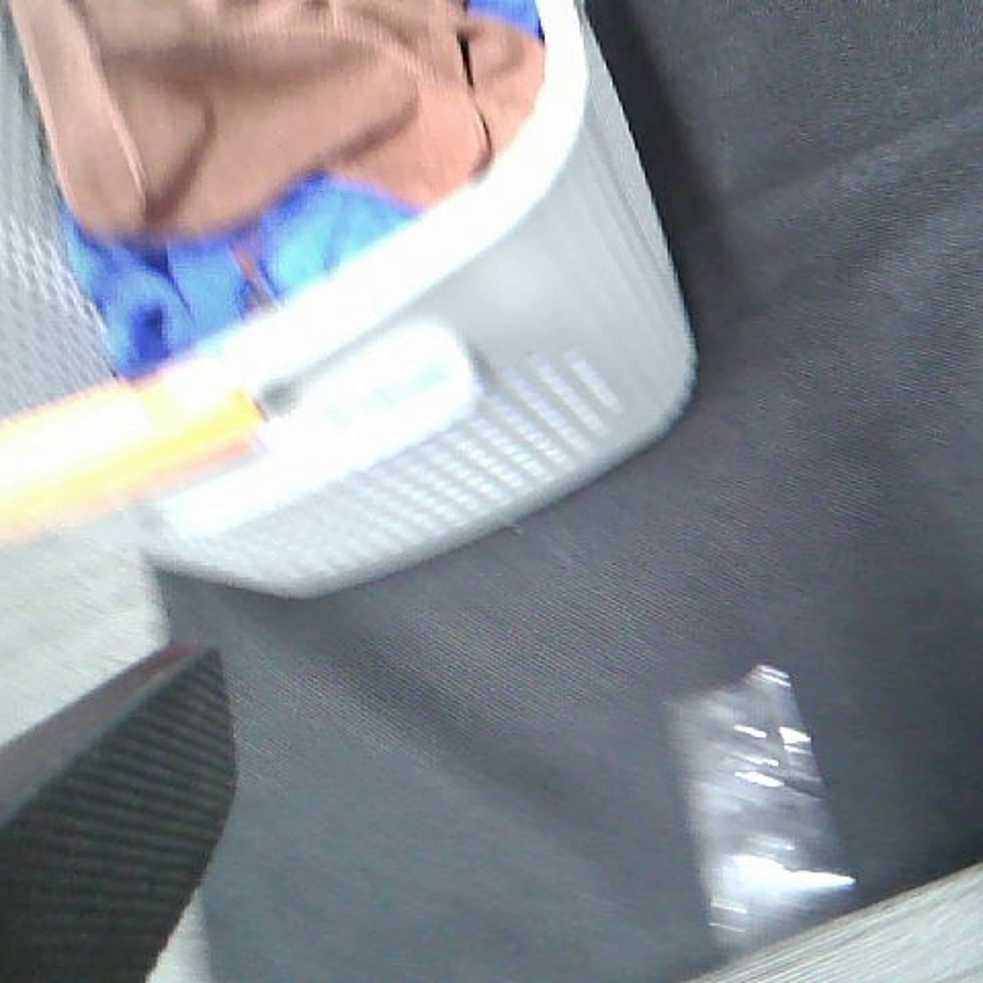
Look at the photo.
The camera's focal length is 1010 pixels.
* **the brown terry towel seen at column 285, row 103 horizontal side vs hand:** Left
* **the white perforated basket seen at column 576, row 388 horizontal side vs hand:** Left
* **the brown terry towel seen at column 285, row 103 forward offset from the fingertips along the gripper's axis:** 0.362 m
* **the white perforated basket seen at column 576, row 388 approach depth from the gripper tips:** 0.240 m
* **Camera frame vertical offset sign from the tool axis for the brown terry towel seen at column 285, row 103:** Up
